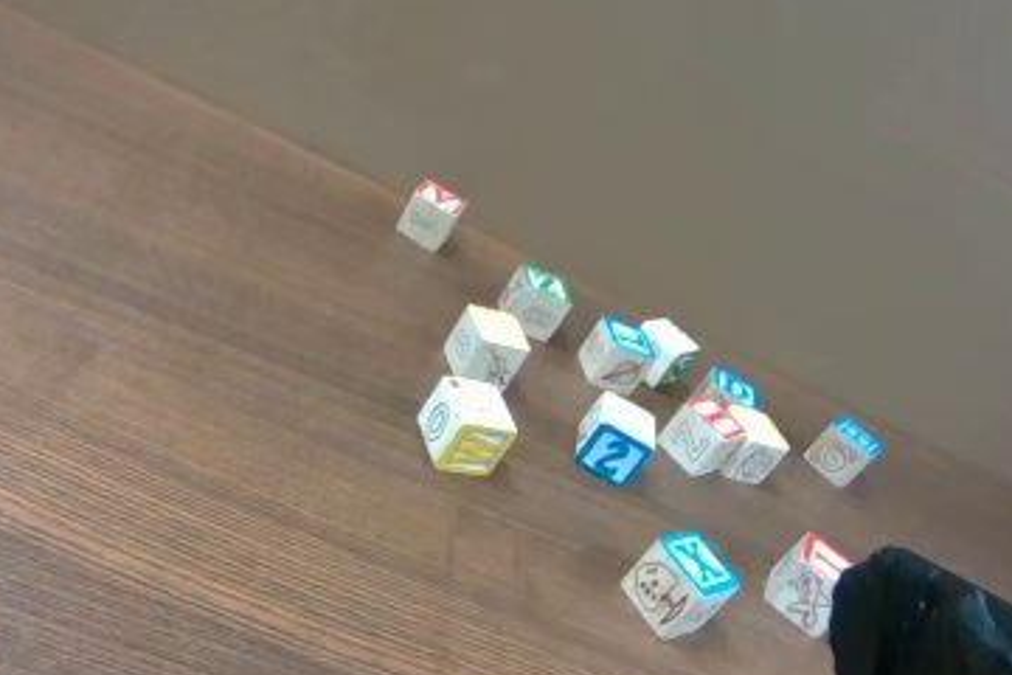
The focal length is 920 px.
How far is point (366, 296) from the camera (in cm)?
49.7
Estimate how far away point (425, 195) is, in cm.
57.0
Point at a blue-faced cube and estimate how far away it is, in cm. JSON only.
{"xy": [681, 580], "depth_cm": 37.3}
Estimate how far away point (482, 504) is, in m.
0.396
